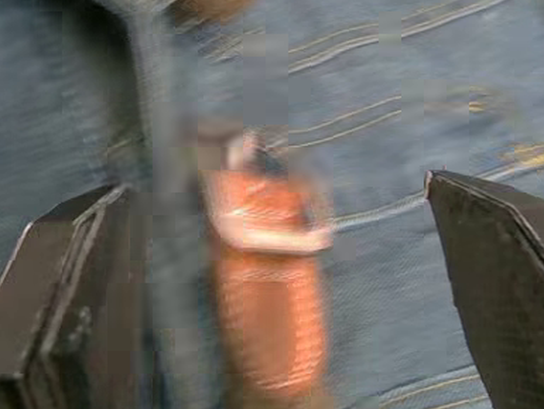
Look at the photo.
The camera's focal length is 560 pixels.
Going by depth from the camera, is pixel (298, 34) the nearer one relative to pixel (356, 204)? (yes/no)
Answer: no
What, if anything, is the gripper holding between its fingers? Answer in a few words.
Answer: Nothing; its fingers are open.
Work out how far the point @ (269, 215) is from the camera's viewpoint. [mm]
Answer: Its depth is about 150 millimetres.
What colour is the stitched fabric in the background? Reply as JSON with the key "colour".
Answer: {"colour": "blue"}
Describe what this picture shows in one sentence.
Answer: Two dark gripper fingers are open on either side of a blurry orange object with a pale band across it, in front of blue denim-like fabric with visible stitching.
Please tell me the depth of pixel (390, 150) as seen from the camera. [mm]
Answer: 200 millimetres or so.
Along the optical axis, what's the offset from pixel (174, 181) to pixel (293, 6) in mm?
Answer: 69 millimetres behind.
